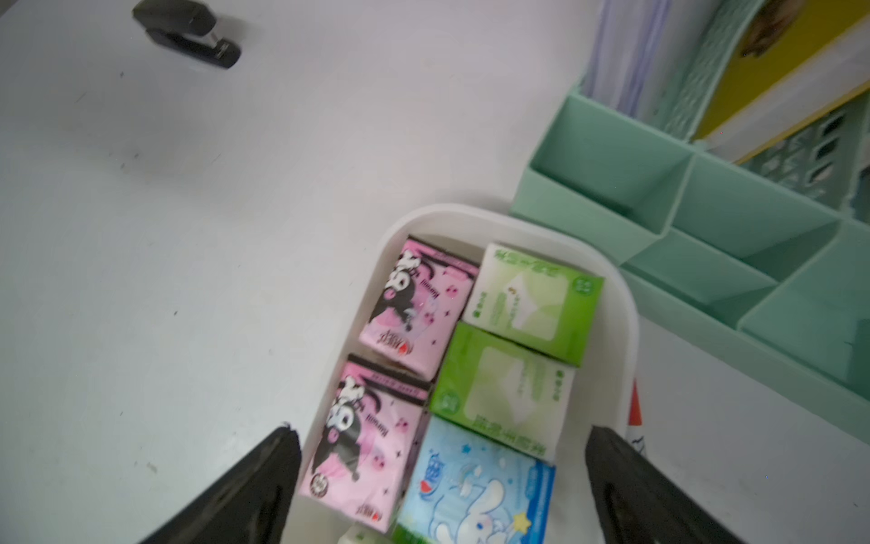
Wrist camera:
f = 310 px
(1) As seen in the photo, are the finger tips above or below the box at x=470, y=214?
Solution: below
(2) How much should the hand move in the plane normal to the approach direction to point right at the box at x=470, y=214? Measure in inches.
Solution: right: 0.8 / up: 1.2
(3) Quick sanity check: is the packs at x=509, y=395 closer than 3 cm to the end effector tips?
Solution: no
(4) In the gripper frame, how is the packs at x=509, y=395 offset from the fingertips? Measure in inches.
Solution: right: 1.6 / down: 1.7 / forward: 2.3
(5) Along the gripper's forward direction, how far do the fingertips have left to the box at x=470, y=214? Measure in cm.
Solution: 12.9
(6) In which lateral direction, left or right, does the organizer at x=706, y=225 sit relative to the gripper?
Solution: right
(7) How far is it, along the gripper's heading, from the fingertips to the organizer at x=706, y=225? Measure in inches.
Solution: 5.6
